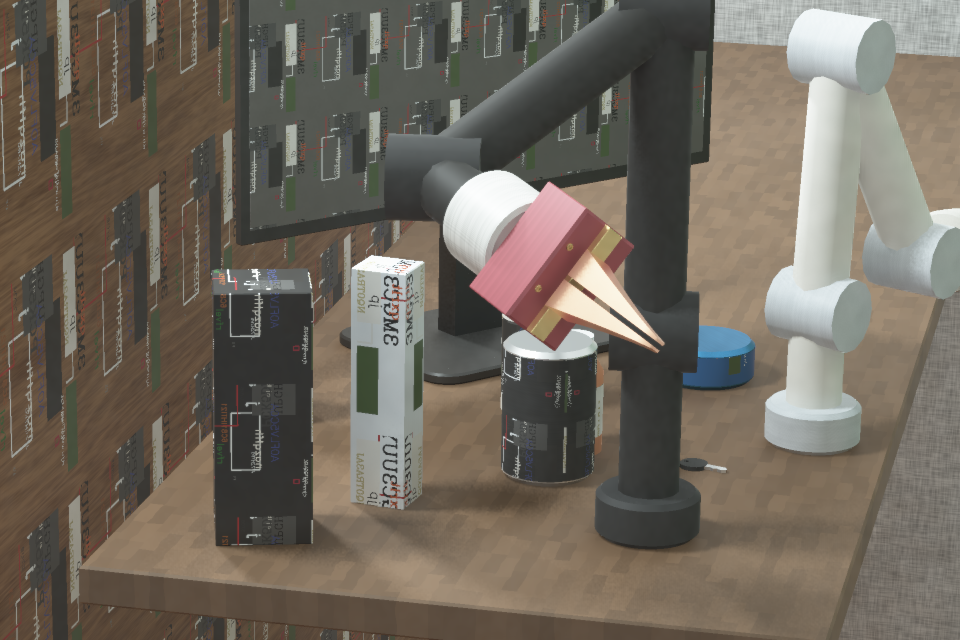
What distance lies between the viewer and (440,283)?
281.9cm

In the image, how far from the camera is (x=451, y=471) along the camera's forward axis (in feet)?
8.206

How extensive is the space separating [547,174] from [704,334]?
0.691 feet

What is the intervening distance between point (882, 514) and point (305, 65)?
1816 millimetres

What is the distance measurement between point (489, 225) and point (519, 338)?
392 millimetres

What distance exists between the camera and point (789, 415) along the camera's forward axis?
2.547m

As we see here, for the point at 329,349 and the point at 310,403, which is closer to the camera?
the point at 310,403

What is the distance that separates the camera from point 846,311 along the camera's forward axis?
2525mm

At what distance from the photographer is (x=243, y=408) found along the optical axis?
7.565ft

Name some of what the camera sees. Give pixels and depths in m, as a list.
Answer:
- can (548,409): 2.448 m
- key (699,465): 2.513 m

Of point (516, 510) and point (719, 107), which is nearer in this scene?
point (516, 510)

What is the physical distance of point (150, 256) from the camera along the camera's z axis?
9.562 ft

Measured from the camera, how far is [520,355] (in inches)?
96.25

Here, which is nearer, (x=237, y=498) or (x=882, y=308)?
(x=237, y=498)

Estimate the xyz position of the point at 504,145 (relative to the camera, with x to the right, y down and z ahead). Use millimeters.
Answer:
(17, -122, 2202)

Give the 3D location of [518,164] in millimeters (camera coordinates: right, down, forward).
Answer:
(34, -138, 2799)

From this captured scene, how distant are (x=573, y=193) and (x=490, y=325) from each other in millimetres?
536

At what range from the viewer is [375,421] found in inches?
94.58
